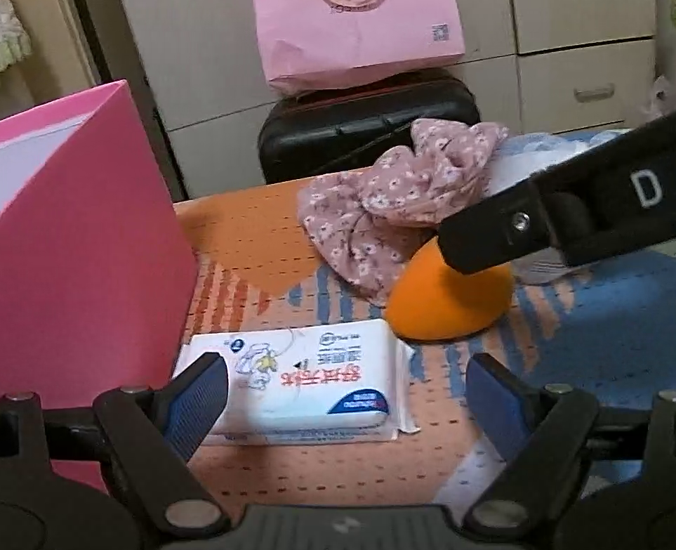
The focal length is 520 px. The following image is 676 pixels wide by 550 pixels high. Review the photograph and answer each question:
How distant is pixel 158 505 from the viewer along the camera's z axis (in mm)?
63

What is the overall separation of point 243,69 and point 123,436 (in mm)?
910

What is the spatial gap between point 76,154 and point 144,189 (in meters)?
0.059

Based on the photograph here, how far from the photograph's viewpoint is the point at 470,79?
0.934 meters

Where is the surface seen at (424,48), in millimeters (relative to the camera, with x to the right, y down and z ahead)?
(131, -342, 736)

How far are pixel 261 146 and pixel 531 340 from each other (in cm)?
66.1

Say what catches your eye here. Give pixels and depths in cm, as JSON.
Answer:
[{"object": "wipes pack", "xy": [309, 383], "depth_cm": 17.4}]

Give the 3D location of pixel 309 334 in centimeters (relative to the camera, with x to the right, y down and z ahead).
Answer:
(-1.1, 2.2, 19.2)

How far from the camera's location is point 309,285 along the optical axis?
0.820 feet

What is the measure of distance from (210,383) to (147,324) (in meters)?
0.085

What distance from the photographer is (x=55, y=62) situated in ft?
3.092

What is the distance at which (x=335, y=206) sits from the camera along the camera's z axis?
23.4cm

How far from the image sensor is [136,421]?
0.288ft

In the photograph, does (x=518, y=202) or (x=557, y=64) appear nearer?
(x=518, y=202)

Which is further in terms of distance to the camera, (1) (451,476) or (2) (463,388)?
(2) (463,388)

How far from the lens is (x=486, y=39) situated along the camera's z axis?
887 millimetres

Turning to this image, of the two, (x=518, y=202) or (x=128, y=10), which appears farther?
(x=128, y=10)

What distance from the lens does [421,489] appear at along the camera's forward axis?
156 mm
